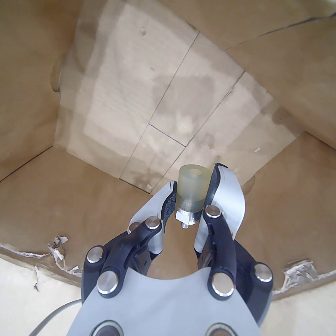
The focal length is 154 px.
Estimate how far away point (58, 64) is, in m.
0.154
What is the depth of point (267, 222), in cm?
17.8
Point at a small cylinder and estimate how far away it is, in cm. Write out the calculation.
Position in the image: (190, 183)
Edge pixels: (186, 226), (196, 164)
Span in pixels = sqrt((196 - 186)^2 + (226 - 164)^2) = 63 px
Physical span: about 4.6 cm
Distance from the camera = focal length * physical span / span in pixels = 154 * 4.6 / 63 = 11.2 cm
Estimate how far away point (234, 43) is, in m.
0.118
